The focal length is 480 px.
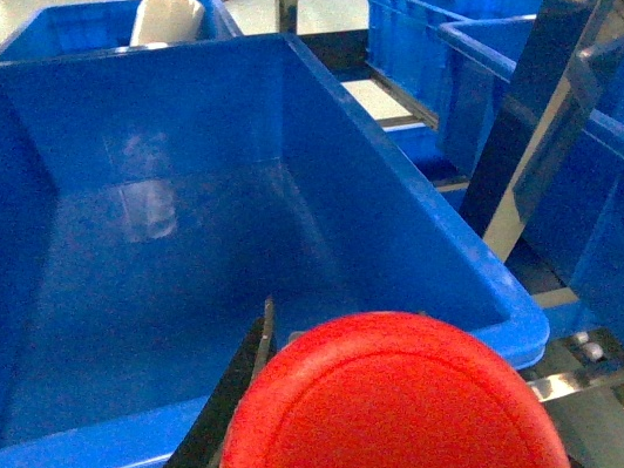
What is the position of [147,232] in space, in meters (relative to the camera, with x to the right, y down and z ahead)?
(-0.192, -0.002, 0.545)

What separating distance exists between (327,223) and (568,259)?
0.24 metres

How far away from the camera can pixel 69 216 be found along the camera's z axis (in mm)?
567

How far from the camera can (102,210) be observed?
0.57 meters

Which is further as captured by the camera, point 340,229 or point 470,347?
point 340,229

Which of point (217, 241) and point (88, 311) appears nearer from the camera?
point (88, 311)

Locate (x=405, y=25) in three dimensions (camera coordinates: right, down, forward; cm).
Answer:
(16.8, -38.1, 85.8)

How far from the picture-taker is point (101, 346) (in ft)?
1.39

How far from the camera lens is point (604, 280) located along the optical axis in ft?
1.40

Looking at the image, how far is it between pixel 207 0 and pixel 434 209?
0.77 meters

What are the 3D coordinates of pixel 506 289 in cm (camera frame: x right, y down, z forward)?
(9.7, 2.8, 24.0)

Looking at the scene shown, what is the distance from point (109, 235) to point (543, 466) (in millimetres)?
548

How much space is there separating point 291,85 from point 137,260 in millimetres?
267

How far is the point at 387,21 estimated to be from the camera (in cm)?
92.4

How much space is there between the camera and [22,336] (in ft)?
1.40

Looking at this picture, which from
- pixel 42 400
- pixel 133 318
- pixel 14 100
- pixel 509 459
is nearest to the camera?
pixel 509 459

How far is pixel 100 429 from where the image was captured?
17.9 centimetres

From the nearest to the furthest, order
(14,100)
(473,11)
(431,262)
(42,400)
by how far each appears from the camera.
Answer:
(431,262) → (42,400) → (14,100) → (473,11)

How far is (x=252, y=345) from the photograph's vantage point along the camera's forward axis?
3.35 inches

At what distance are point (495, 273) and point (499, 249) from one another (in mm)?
151

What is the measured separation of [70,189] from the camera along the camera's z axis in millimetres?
602

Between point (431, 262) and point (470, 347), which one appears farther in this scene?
point (431, 262)

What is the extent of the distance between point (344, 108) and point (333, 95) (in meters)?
0.03
